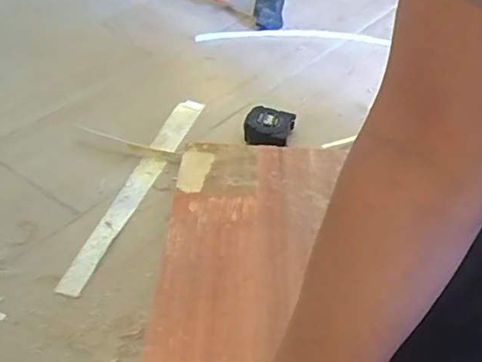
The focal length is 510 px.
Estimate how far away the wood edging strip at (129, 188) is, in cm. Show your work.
Opposite edges: (191, 100), (60, 295)
Actual size ≈ 30.0 cm
Apparent size = √((191 - 60)² + (295 - 100)²) = 235 px
Depth = focal length × actual size / apparent size = 510 × 30.0 / 235 = 65.1 cm
